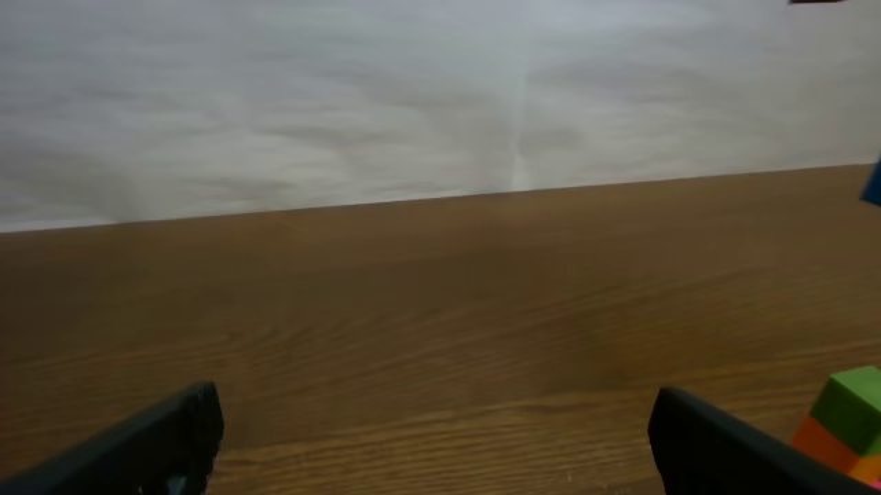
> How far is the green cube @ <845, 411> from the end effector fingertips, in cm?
24.9 centimeters
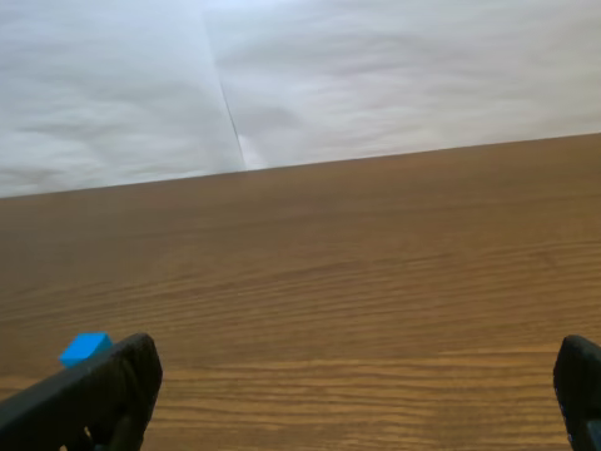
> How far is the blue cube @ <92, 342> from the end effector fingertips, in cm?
32.6 centimeters
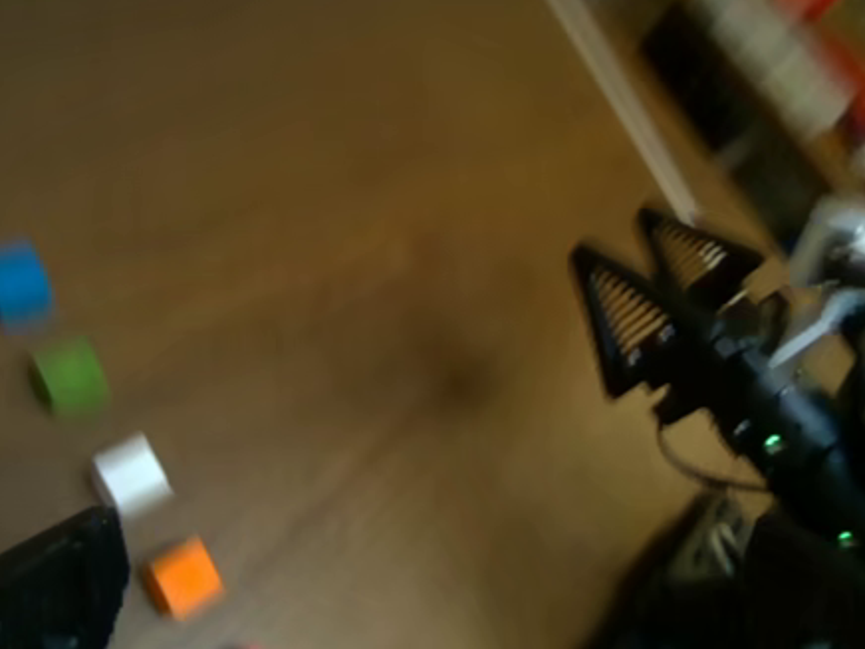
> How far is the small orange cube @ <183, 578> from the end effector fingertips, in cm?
27.8 centimeters
